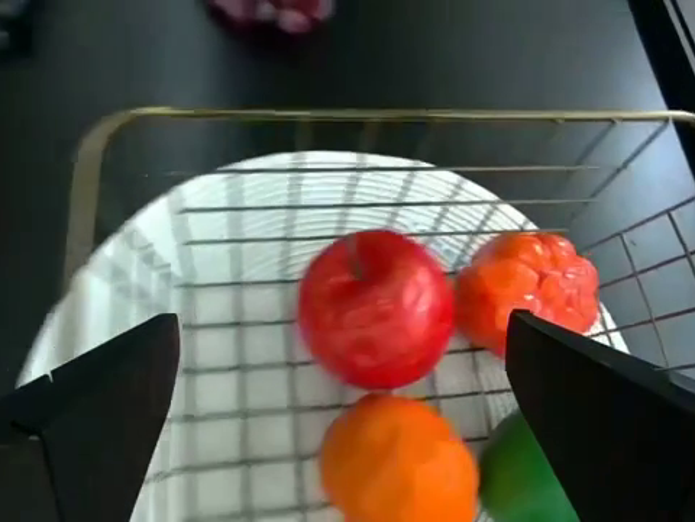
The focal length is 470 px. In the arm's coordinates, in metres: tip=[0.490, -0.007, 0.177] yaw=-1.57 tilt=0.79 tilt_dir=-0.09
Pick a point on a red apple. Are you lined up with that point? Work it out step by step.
Red apple: pixel (375, 299)
Going straight down, the gripper lands at: (298, 418)
Error right in the picture ≈ 0.028 m
Error up in the picture ≈ 0.043 m
Picture right, in the arm's axes = (cos(yaw), sin(yaw)) = (cos(-1.57), sin(-1.57)) = (0.001, -1.000)
Picture up, in the arm's axes = (-sin(yaw), cos(yaw)) = (1.000, 0.001)
Move = error right × picture right + error up × picture up = 0.028 × (0.001, -1.000) + 0.043 × (1.000, 0.001) = (0.043, -0.028) m
Target = tip + move = (0.490, -0.007) + (0.043, -0.028) = (0.533, -0.035) m
Distance to move = √(0.043² + (-0.028)²) = 0.051 m
Lined up (within 0.02 m)? 0.051 ≥ 0.02, so no
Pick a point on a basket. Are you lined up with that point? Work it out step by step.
Basket: pixel (201, 254)
Going straight down, the gripper lands at: (298, 418)
Error right in the picture ≈ -0.061 m
Error up in the picture ≈ 0.095 m
Picture right, in the arm's axes = (cos(yaw), sin(yaw)) = (cos(-1.57), sin(-1.57)) = (0.001, -1.000)
Picture up, in the arm's axes = (-sin(yaw), cos(yaw)) = (1.000, 0.001)
Move = error right × picture right + error up × picture up = -0.061 × (0.001, -1.000) + 0.095 × (1.000, 0.001) = (0.095, 0.061) m
Target = tip + move = (0.490, -0.007) + (0.095, 0.061) = (0.585, 0.054) m
Distance to move = √(0.095² + 0.061²) = 0.113 m
Lined up (within 0.02 m)? 0.113 ≥ 0.02, so no
